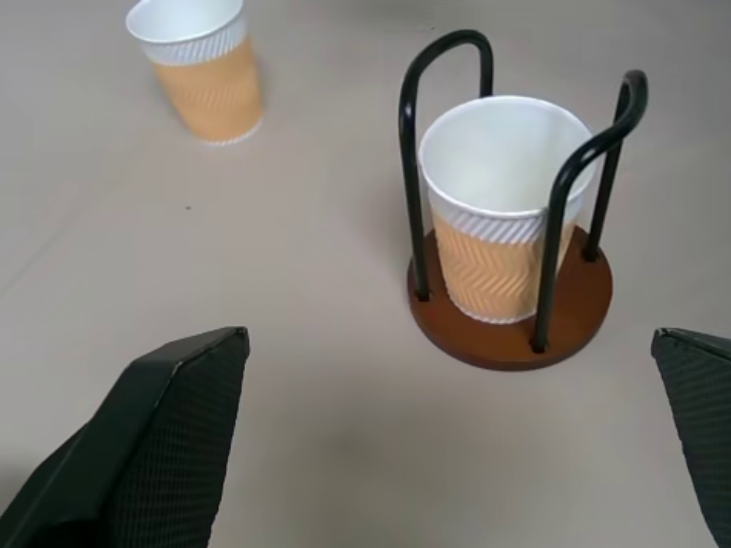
**Question:** The spot at (x=273, y=91) closer than 0.2 m to the lens? Answer yes or no.
**Answer:** No.

**Question:** distance camera the spot at (x=700, y=431)
(in metres)
**Answer:** 0.09 m.

**Question:** What distance is the spot at (x=205, y=431) from the camera at? (in metres)
**Answer:** 0.08 m.

**Question:** Am I right that the spot at (x=694, y=288) is closer to the camera than the spot at (x=685, y=410), or not? Answer yes or no.
**Answer:** No.

**Question:** Could you estimate how far the spot at (x=23, y=230) is from the camera? (in metres)
**Answer:** 0.40 m.

